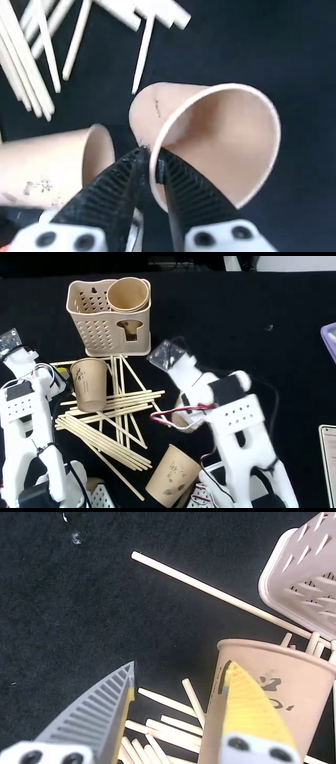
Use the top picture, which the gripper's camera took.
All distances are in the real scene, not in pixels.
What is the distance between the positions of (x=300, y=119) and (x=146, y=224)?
7.82 inches

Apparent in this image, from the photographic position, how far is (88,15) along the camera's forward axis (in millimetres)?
196

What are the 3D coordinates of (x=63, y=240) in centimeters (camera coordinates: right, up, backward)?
(-3.2, -3.7, -7.5)

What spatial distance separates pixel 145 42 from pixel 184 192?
144 mm

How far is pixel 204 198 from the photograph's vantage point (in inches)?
3.85

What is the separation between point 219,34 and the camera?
0.679 feet

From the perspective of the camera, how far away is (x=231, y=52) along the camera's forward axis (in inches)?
8.37

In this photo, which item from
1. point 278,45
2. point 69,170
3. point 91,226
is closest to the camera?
point 91,226

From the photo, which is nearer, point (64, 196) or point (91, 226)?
point (91, 226)

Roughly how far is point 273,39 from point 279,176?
142mm

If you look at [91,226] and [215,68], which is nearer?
[91,226]

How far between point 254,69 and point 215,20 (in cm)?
5.7

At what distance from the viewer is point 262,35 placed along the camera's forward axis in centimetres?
21.1

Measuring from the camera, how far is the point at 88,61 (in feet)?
0.680

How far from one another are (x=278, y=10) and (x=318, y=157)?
0.156m

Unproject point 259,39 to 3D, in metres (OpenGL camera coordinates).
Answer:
(0.083, 0.073, -0.211)

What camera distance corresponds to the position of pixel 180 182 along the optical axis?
10.8cm

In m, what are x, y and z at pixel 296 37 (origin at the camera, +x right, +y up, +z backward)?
(0.117, 0.076, -0.213)

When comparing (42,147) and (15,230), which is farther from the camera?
(15,230)

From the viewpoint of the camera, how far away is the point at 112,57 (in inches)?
8.15

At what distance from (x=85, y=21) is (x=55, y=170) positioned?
12.1 cm

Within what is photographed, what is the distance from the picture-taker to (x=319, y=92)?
231 mm

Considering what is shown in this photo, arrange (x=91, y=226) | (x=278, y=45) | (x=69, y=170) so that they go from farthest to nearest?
(x=278, y=45)
(x=69, y=170)
(x=91, y=226)
